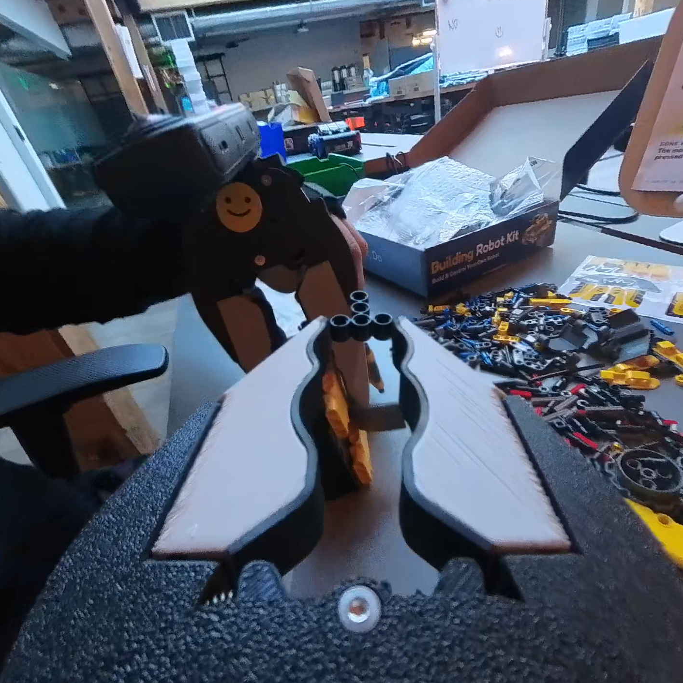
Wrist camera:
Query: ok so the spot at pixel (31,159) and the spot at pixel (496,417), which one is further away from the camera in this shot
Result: The spot at pixel (31,159)
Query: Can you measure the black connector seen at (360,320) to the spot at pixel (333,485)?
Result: 13.0 cm
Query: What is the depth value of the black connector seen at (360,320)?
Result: 15.0 cm
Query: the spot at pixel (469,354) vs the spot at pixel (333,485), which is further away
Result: The spot at pixel (469,354)
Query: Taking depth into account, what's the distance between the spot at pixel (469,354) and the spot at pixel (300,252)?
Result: 18.7 cm
